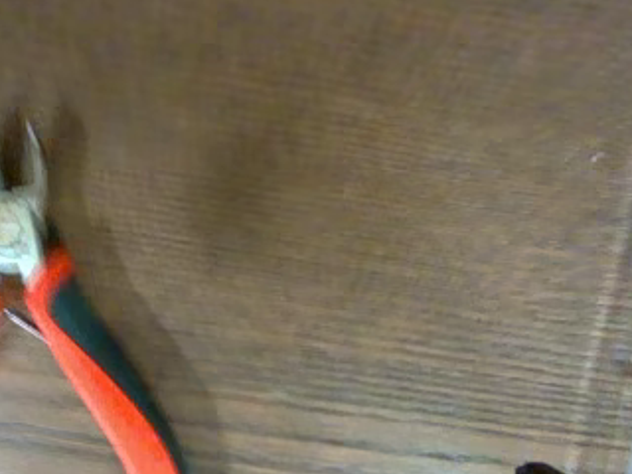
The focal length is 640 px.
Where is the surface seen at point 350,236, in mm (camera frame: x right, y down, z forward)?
(7, 0, 143)

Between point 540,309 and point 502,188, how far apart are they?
2.8 centimetres

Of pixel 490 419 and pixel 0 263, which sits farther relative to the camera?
pixel 490 419

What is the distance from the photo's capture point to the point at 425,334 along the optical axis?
147 millimetres

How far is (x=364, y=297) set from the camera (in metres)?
0.145

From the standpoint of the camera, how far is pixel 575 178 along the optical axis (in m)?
0.147

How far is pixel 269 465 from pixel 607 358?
79mm

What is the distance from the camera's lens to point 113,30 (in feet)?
0.440

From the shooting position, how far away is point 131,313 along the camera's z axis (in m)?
0.140

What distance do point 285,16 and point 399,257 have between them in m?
0.057

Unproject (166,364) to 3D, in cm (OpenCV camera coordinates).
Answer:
(-3.4, 2.9, 14.2)

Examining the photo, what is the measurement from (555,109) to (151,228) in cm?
9.0

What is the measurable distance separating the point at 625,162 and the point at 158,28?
0.103 meters

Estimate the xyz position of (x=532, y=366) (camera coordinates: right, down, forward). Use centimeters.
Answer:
(4.8, 2.9, 15.0)

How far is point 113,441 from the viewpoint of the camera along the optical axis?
135mm

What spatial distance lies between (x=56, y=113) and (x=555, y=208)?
110 mm

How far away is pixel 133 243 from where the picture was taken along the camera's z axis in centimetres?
13.9

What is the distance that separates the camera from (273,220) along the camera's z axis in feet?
0.464

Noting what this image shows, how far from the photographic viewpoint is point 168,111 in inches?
5.39
